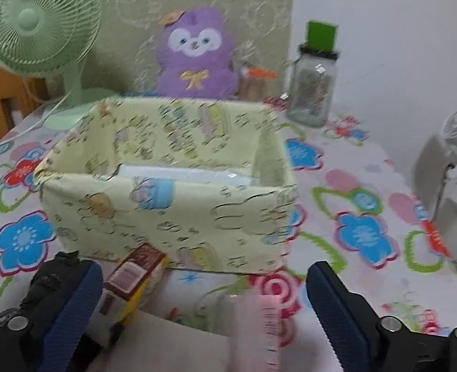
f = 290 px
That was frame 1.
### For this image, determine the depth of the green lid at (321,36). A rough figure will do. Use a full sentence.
The distance from the camera to the green lid at (321,36) is 41 centimetres.

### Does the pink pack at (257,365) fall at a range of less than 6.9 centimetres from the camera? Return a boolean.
false

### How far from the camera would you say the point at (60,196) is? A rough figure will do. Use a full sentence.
Judging by eye, the point at (60,196) is 18 centimetres from the camera.

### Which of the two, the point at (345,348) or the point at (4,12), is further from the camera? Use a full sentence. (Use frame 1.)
Of the point at (345,348) and the point at (4,12), the one with the larger depth is the point at (4,12).

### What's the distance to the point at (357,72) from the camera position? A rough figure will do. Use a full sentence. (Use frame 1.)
The depth of the point at (357,72) is 57 centimetres.

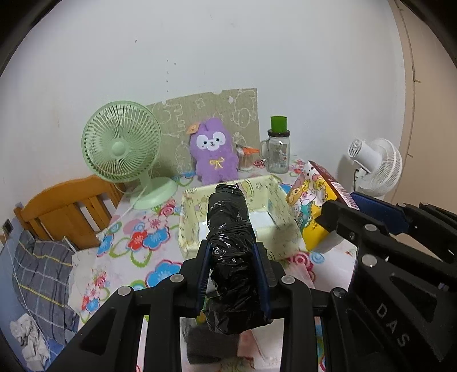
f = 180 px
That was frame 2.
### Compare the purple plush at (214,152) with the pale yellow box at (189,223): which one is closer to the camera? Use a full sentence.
Of the purple plush at (214,152) and the pale yellow box at (189,223), the lower depth value goes to the pale yellow box.

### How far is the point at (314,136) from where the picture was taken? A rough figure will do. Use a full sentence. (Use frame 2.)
Looking through the camera, the point at (314,136) is about 67 centimetres away.

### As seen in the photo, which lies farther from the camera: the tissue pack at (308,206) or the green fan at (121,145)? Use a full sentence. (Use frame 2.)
Between the green fan at (121,145) and the tissue pack at (308,206), the one that lies farther from the camera is the green fan.

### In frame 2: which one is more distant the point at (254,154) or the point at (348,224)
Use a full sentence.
Of the pair the point at (254,154) and the point at (348,224), the one farther out is the point at (254,154).

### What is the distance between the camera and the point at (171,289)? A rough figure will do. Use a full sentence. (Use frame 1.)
The point at (171,289) has a depth from the camera of 23 centimetres.

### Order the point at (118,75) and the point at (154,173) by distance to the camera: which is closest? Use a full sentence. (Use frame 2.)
Of the two, the point at (118,75) and the point at (154,173), the one nearest the camera is the point at (118,75).

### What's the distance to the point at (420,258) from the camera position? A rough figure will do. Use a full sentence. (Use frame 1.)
The point at (420,258) lies at roughly 27 centimetres from the camera.

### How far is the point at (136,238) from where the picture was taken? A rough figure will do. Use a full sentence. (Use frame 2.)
The distance from the camera to the point at (136,238) is 40 centimetres.

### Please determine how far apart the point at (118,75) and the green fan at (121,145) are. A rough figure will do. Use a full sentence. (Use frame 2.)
The distance of the point at (118,75) from the green fan at (121,145) is about 33 centimetres.

